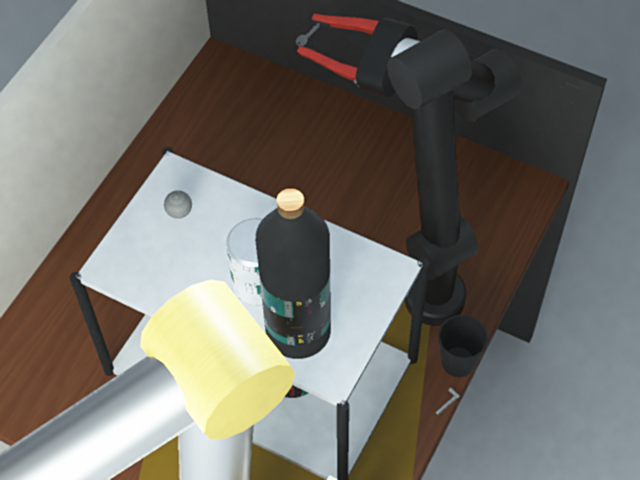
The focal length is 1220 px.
Query: What distance separates point (304, 454) from the camera?
a. 336 cm
b. 184 cm
Result: b. 184 cm
Query: Does the bottle at (295, 277) fall at a range of less than 60 cm from the camera?
a. No
b. Yes
Result: a. No
Query: Find the distance between the cup at (461, 344) and the camera.
a. 117 cm
b. 194 cm
Result: b. 194 cm
Query: depth of the ball at (177, 204)
a. 329 cm
b. 170 cm
c. 88 cm
Result: b. 170 cm
Query: I need to know which of point (405, 404) and point (215, 2) is farther from the camera.
a. point (405, 404)
b. point (215, 2)
Result: b. point (215, 2)
Query: Report the depth value at point (154, 129).
a. 56 cm
b. 139 cm
c. 219 cm
d. 88 cm
Result: c. 219 cm
Query: What's the camera depth reading for point (494, 394)?
a. 489 cm
b. 256 cm
Result: b. 256 cm
